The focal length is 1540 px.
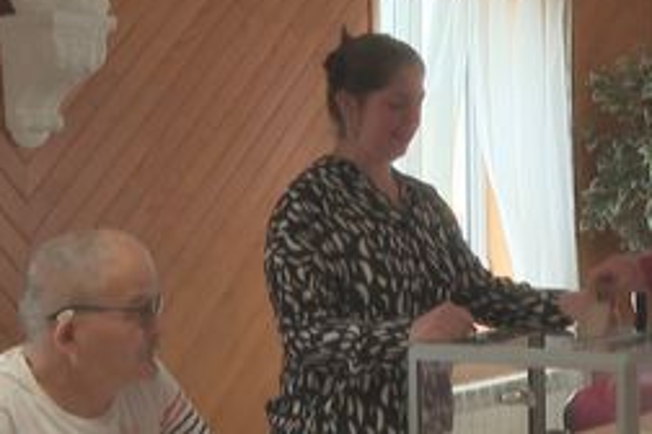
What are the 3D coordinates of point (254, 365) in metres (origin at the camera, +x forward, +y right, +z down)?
(4.77, -0.22, 0.46)

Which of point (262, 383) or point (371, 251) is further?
point (262, 383)

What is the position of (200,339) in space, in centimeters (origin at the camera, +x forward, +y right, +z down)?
(460, -37, 37)

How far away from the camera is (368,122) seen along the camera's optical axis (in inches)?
108

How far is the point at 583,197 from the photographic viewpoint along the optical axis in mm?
6393

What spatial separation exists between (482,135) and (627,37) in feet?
4.82

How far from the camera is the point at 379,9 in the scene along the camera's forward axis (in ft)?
17.2

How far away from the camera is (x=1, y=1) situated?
13.1ft

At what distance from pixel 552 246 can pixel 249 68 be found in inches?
69.9

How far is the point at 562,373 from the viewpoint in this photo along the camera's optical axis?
230 cm

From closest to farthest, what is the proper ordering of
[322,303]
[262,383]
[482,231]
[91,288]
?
[91,288] < [322,303] < [262,383] < [482,231]

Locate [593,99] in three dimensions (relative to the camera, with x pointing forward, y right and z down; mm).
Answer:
(6467, 1134, -498)

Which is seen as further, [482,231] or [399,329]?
[482,231]

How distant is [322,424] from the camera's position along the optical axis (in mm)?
2668

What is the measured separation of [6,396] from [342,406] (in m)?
0.72

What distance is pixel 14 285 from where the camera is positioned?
4070 millimetres

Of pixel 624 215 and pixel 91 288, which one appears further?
pixel 624 215

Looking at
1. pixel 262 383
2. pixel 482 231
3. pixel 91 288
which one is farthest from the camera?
pixel 482 231

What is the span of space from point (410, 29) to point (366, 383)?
2909mm

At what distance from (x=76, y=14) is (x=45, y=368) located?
193 centimetres

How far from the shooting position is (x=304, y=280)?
256 centimetres

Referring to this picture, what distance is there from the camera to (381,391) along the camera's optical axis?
2.63m

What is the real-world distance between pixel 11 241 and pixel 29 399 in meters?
1.98
